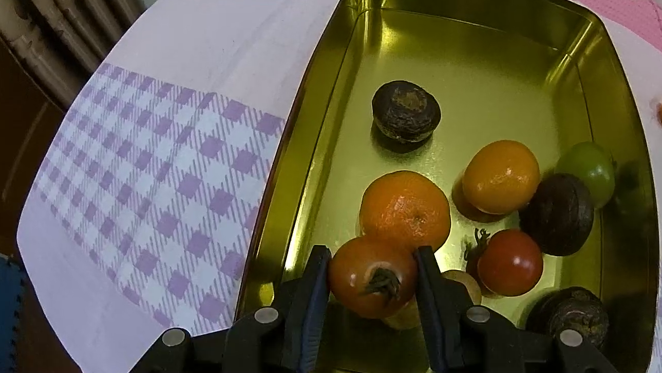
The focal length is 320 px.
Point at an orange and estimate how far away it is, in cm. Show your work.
Pixel: (404, 208)
Opposite edges: (363, 194), (450, 223)
Size in pixels = √((450 − 363)² + (223 − 194)²) = 92 px
Real size ≈ 3.9 cm
Distance from the camera = focal length × real size / size in pixels = 320 × 3.9 / 92 = 13.6 cm
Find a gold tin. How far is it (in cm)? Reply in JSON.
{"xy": [516, 61], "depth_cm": 19.9}
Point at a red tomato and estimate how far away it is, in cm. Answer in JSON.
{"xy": [510, 266], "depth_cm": 12.3}
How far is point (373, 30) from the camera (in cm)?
20.7
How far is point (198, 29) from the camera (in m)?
0.216
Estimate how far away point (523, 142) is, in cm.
17.5
